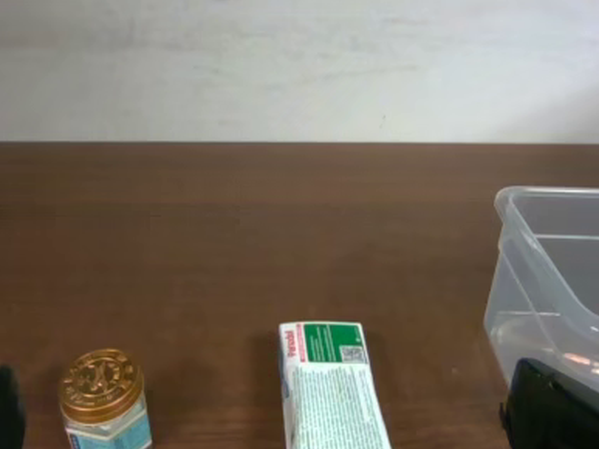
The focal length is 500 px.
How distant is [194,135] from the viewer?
62.2 centimetres

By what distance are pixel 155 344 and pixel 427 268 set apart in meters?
0.222

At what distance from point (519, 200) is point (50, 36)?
52.0 cm

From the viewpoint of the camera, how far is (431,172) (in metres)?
0.573

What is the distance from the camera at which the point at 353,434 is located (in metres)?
0.247

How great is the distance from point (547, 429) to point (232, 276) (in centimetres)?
32.6

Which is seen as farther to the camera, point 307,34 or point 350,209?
point 307,34

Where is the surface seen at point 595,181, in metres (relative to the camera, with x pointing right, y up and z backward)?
(0.320, 0.047, -0.563)

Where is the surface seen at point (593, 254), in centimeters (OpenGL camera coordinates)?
(19.1, -1.9, -33.8)

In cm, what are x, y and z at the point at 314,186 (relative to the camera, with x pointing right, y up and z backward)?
(1.5, 4.0, -53.4)

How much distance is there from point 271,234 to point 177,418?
0.201m

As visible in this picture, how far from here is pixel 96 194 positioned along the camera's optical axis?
0.502 metres

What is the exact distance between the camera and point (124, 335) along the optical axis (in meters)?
0.338

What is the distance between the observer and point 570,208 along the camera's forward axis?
1.049 feet

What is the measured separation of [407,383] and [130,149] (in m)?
0.435

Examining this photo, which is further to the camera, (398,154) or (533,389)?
(398,154)

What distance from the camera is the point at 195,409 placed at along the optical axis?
0.290 meters

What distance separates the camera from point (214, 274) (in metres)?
0.399

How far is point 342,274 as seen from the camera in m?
0.407

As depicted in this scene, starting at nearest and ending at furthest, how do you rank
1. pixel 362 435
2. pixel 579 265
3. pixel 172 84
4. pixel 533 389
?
pixel 533 389 → pixel 362 435 → pixel 579 265 → pixel 172 84

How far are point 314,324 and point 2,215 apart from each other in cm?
33.5

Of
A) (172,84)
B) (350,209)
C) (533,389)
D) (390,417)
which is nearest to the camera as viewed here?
(533,389)

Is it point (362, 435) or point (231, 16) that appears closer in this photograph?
point (362, 435)
